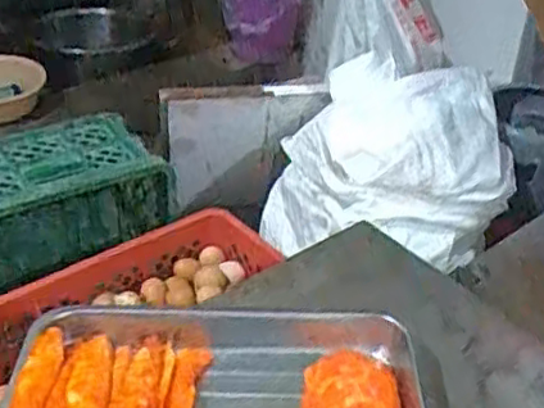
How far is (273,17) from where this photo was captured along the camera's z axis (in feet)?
9.07

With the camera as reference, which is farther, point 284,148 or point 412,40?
point 412,40

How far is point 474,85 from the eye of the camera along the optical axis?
117.2 centimetres

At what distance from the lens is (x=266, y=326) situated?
73.5 cm

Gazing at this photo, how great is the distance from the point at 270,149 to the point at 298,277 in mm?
521

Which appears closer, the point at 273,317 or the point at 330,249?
the point at 273,317

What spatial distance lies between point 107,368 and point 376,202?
489 millimetres

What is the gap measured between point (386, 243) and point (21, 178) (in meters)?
0.56

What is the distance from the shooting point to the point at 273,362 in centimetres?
71.7

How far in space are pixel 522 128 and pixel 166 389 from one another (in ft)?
2.83

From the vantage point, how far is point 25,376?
0.64 m

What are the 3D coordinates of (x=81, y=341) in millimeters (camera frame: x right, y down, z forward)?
(-172, 125, 701)

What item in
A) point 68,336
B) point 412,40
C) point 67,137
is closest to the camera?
point 68,336

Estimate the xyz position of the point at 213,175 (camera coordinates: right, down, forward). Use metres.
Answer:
(-0.105, -0.052, 1.387)

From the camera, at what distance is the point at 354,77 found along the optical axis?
1.25m

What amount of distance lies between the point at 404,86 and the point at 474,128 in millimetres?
133

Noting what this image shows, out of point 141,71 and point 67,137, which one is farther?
point 141,71

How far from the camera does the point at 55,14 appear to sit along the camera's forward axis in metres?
2.63

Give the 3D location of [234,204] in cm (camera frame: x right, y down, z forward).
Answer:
(-7.2, 0.1, 146.7)

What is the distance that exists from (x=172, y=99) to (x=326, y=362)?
0.64m

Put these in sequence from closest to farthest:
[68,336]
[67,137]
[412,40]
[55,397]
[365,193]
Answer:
[55,397] → [68,336] → [365,193] → [67,137] → [412,40]

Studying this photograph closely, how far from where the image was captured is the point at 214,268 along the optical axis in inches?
49.27

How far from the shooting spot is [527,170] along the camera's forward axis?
1277mm
